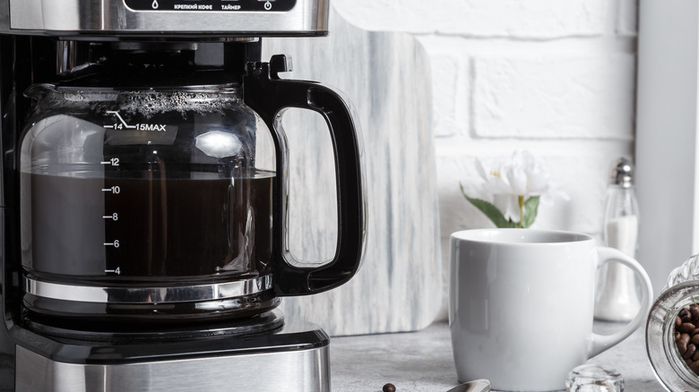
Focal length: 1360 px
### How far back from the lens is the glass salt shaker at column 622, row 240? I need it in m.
1.012 m.

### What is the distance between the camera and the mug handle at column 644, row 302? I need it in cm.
85.1 cm.

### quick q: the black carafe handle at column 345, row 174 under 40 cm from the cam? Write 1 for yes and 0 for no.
0

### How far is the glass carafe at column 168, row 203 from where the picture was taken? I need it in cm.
74.6 cm.

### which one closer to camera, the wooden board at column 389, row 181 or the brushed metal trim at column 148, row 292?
The brushed metal trim.

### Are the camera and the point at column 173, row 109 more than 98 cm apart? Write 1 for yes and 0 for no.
0

